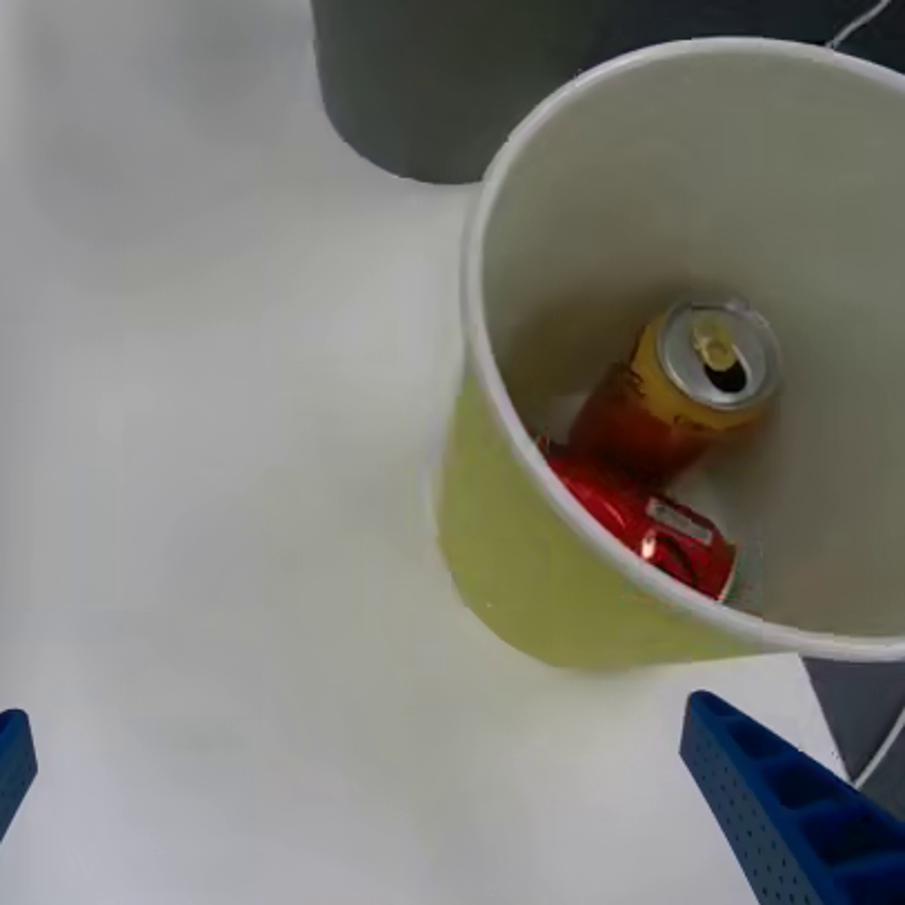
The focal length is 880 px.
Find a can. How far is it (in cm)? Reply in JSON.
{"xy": [688, 381], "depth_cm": 36.6}
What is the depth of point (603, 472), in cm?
43.8
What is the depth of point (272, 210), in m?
0.55
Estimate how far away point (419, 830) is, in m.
0.42
